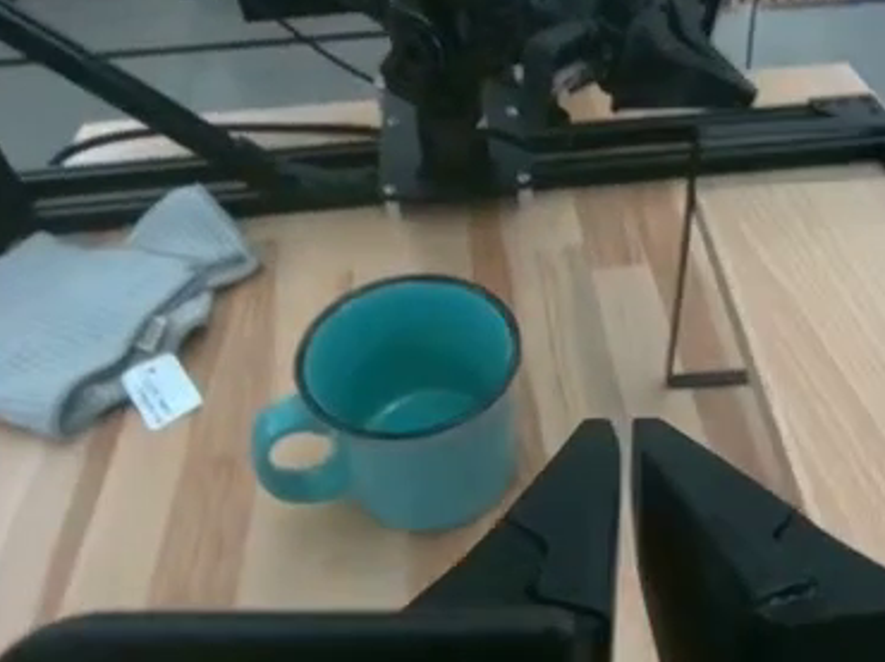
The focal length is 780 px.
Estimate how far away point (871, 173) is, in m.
0.655
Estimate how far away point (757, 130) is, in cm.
67.1
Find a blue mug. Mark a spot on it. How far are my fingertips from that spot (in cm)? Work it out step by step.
Where the fingertips would meet: at (621, 444), depth ≈ 10.9 cm
Blue mug: at (407, 364), depth ≈ 45.5 cm
Ahead = object depth - fingertip depth = 45.5 - 10.9 = 34.6 cm
Right of the fingertips ≈ -9.1 cm
Down from the fingertips ≈ 1.2 cm
Straight-line distance = √(ahead² + right² + down²) = √(34.6² + (-9.1)² + 1.2²) = 35.8 cm
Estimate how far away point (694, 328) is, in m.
0.529
